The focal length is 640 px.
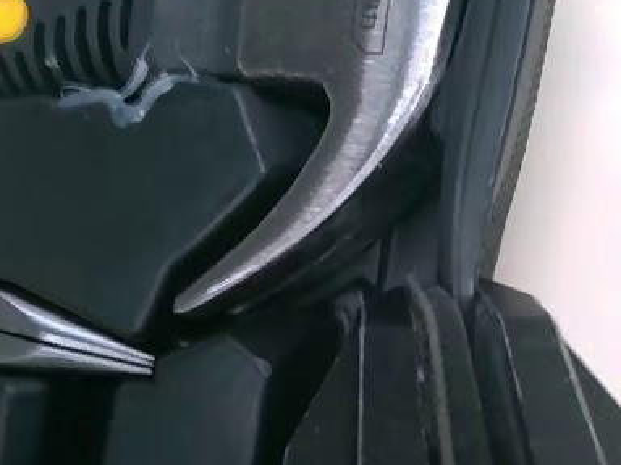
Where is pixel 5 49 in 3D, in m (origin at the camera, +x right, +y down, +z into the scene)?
(-0.060, -0.036, 0.138)

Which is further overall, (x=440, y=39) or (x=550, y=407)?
(x=440, y=39)

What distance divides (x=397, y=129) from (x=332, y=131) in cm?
1.0

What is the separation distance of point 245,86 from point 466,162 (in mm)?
42

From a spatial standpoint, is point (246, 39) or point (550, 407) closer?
point (550, 407)

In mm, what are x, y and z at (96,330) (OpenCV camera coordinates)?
(-37, 17, 113)

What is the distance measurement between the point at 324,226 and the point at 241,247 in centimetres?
1.4

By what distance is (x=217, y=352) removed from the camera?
10.2 cm

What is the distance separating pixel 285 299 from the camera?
108 mm

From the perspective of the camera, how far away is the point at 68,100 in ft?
0.427

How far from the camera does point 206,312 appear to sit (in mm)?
105

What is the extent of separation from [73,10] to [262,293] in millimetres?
67

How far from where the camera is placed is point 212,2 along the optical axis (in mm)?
116

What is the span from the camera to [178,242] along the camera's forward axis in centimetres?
10.8

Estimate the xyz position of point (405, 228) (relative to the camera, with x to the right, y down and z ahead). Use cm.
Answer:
(1.5, -0.1, 10.1)

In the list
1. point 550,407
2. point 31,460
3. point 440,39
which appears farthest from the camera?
point 31,460

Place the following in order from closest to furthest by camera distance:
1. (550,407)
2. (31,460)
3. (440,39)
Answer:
(550,407) → (440,39) → (31,460)

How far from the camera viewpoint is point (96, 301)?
115 millimetres

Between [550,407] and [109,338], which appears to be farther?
[109,338]

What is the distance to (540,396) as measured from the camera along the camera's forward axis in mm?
60

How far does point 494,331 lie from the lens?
7.1 centimetres

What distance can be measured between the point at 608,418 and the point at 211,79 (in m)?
0.085
